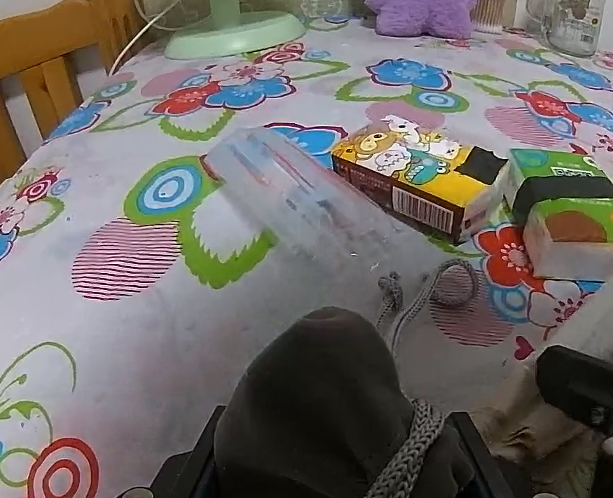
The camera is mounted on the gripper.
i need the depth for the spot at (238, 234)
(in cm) Approx. 19.6 centimeters.
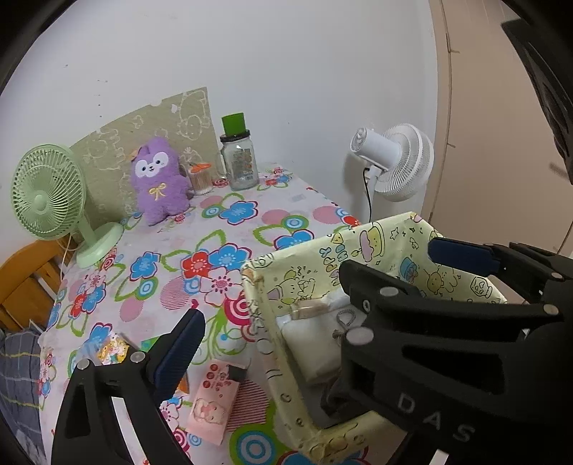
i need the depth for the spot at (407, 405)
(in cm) Approx. 4.2 centimeters.
